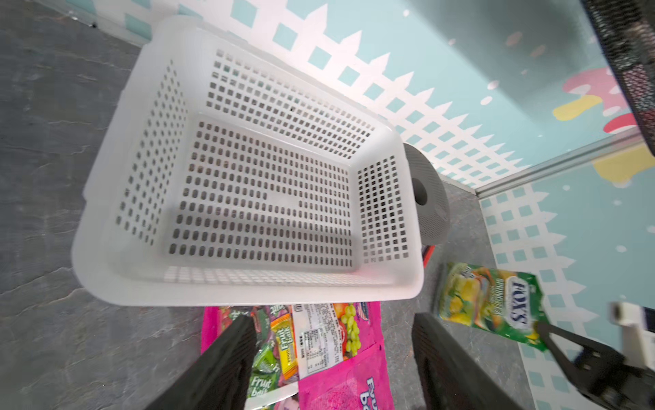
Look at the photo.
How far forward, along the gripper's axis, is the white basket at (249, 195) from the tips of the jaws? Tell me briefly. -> About 9.3 in along the axis.
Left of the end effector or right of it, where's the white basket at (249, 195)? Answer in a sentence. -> It's left for the white basket at (249, 195).
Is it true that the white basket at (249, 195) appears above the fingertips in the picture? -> Yes.
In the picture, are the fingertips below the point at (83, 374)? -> No.
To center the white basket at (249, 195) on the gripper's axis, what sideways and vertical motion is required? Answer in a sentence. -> It's 4.7 in left and 2.3 in down in the gripper's frame.
